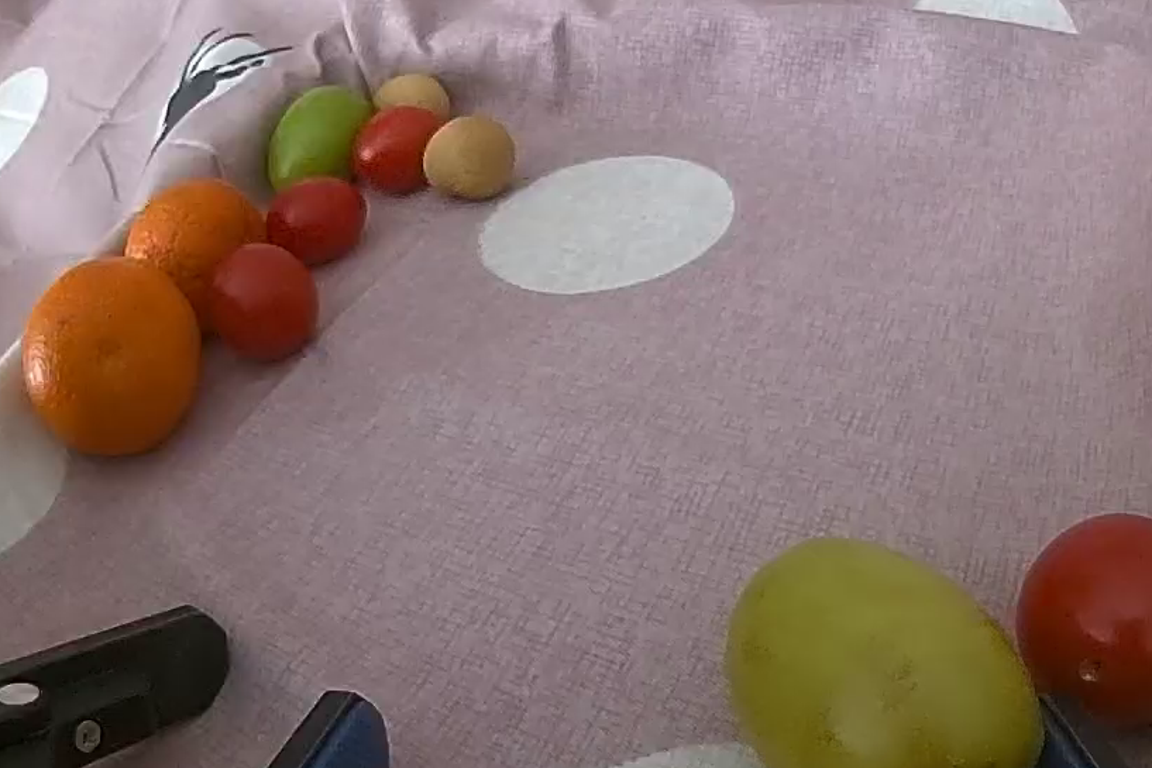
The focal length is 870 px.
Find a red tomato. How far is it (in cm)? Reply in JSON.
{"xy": [1120, 617], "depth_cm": 10.3}
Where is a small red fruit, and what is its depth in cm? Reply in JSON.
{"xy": [313, 223], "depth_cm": 21.7}
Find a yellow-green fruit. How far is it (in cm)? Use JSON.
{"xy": [886, 699], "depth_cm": 9.8}
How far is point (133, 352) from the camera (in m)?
0.162
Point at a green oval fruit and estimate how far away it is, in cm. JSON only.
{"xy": [313, 140], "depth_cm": 24.2}
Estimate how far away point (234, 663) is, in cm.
13.7
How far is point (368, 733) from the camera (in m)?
0.107
